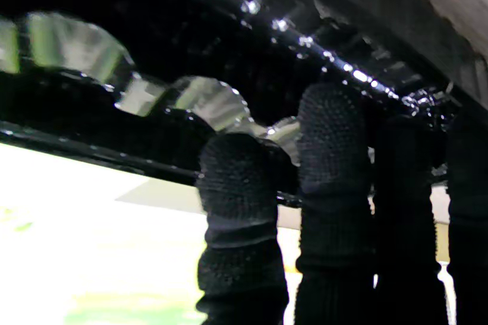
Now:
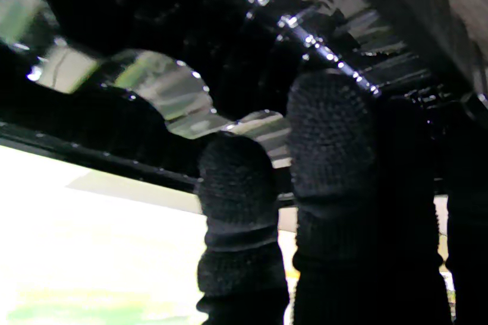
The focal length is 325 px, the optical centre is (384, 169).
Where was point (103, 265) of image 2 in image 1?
[146, 270]
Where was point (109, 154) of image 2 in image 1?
[175, 167]
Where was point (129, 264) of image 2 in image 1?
[169, 268]
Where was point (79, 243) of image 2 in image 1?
[124, 251]
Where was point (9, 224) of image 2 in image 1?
[61, 236]
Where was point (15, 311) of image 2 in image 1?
[71, 314]
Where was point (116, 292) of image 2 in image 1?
[159, 294]
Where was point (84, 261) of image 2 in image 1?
[129, 267]
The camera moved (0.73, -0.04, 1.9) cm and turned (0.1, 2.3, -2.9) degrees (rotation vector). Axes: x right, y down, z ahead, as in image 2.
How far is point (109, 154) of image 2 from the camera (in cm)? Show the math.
In image 1: (175, 167)
Lens distortion: small
With the camera's turn undone = (175, 167) rotated by (-0.1, -2.3, 2.9) degrees = (156, 156)
Shift in x = 156 - 109 = 47 px
Pixels from centre = 156 - 384 = -228 px
Depth = (focal length * move right - pixels from centre * move ahead) / shift = (325 * 0.73 - (-228) * 1.9) / 47 = (237.25 - (-433.2)) / 47 = 670.45 / 47 = 14.3 cm
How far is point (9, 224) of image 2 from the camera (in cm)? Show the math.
In image 1: (61, 236)
Lens distortion: too large to triangulate
Estimated depth ~ 36.4 cm
